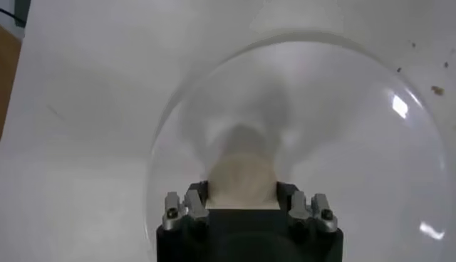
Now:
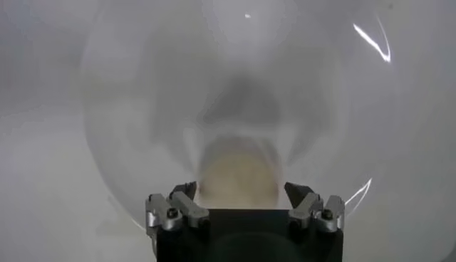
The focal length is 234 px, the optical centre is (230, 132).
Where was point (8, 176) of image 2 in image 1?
[69, 213]
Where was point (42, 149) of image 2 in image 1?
[101, 195]
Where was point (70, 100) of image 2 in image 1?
[134, 158]
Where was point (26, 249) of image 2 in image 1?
out of view
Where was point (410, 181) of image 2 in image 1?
out of view
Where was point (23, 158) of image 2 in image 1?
[85, 200]
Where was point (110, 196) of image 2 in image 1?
[149, 249]
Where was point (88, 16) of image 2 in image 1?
[167, 86]
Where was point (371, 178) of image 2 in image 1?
out of view
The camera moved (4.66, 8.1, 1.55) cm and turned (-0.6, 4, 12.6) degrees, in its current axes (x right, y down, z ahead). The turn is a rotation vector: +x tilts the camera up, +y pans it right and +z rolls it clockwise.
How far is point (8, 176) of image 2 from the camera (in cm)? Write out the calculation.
Same point in image 1: (69, 213)
Lens distortion: small
Without the rotation = (69, 213) rotated by (0.6, -4, -12.6) degrees = (67, 251)
Parallax in y = 251 - 176 = 75 px
Pixels from centre = 251 - 132 = 119 px
Depth = (focal length · move down - pixels from centre · move ahead) / parallax = (234 · 8.1 - 119 · 1.55) / 75 = (1895.4 - 184.45) / 75 = 1710.95 / 75 = 22.8 cm
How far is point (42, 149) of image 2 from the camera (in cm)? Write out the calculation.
Same point in image 1: (101, 195)
Lens distortion: small
Without the rotation = (101, 195) rotated by (0.6, -4, -12.6) degrees = (97, 224)
Parallax in y = 224 - 149 = 75 px
Pixels from centre = 224 - 132 = 92 px
Depth = (focal length · move down - pixels from centre · move ahead) / parallax = (234 · 8.1 - 92 · 1.55) / 75 = (1895.4 - 142.6) / 75 = 1752.8 / 75 = 23.4 cm
